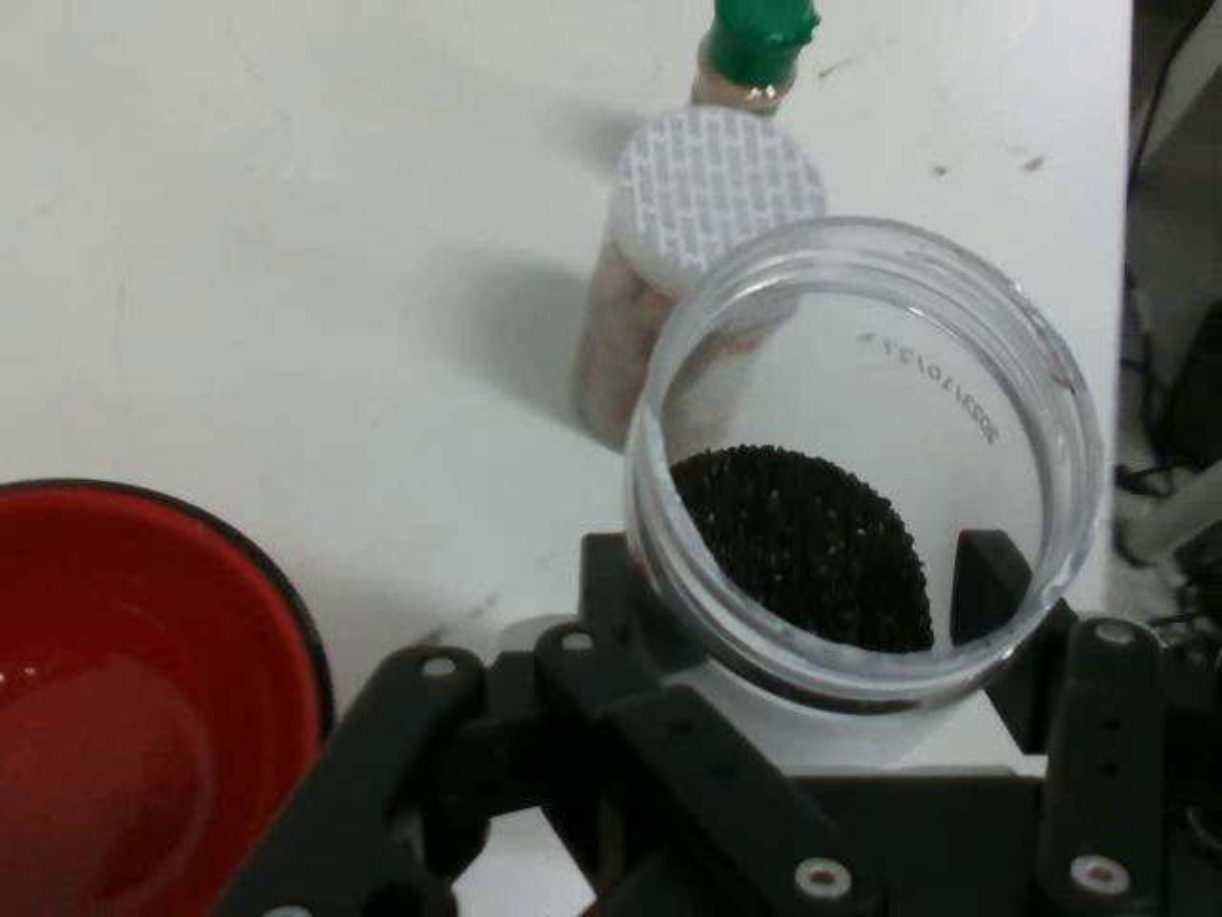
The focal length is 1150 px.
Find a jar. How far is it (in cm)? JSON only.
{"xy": [711, 180], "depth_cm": 34.3}
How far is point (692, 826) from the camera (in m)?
0.102
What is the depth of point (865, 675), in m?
0.153
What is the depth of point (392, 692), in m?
0.134
